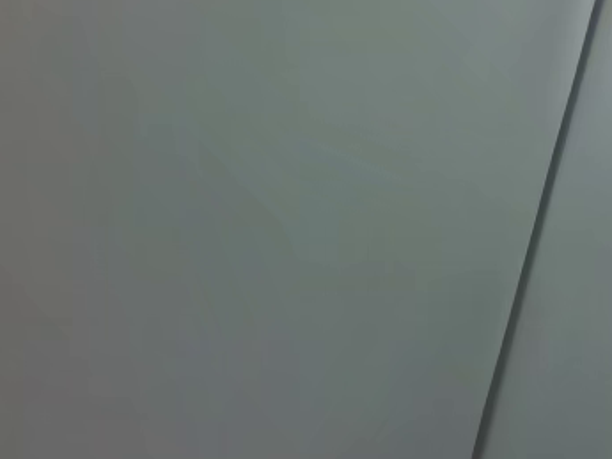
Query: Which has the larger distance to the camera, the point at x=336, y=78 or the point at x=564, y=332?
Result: The point at x=564, y=332 is further.
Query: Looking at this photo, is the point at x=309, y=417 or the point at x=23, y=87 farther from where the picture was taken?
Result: The point at x=309, y=417 is the farther one.
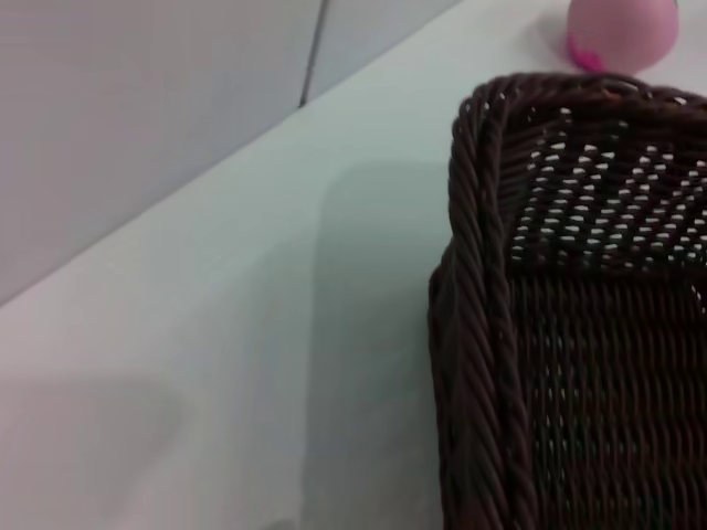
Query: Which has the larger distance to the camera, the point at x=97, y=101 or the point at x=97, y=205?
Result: The point at x=97, y=205 is further.
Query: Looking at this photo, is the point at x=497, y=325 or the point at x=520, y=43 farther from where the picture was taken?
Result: The point at x=520, y=43 is the farther one.
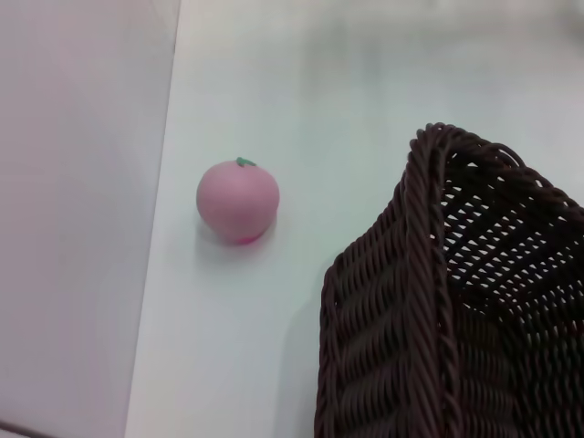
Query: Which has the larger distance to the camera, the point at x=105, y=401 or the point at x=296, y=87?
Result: The point at x=296, y=87 is further.
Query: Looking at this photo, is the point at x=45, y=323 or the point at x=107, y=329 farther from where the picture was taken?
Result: The point at x=107, y=329 is the farther one.
